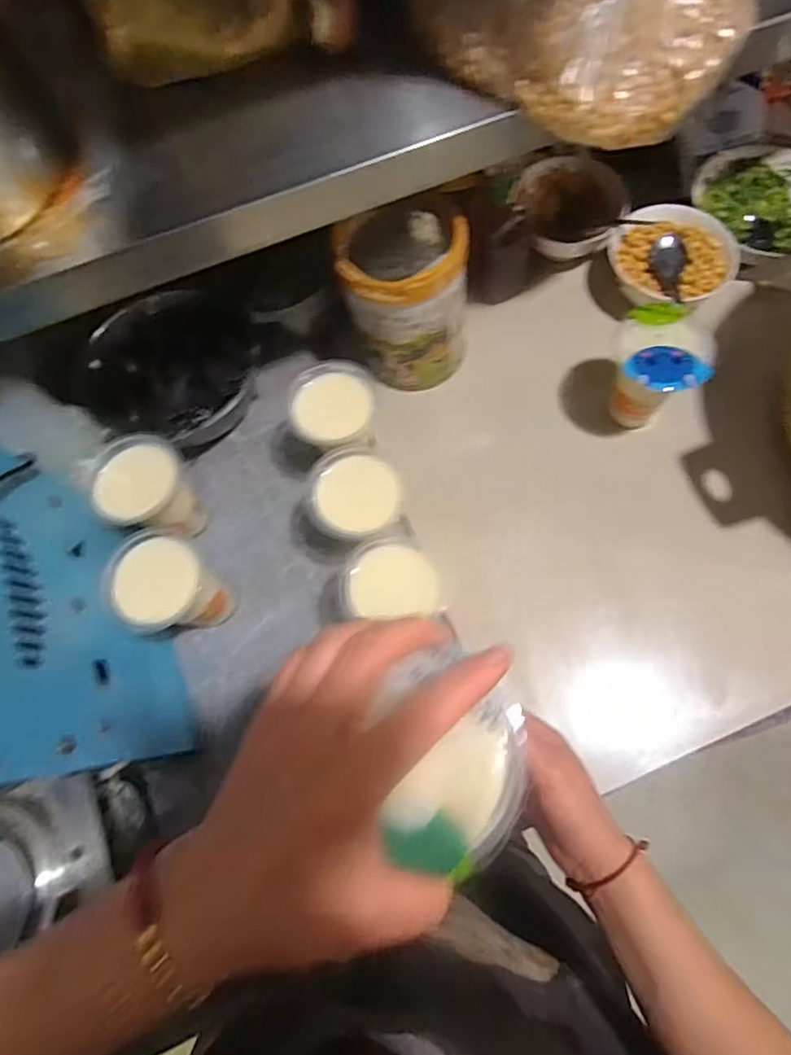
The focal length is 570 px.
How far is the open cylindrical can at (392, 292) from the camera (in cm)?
61.7
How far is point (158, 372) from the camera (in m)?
0.61
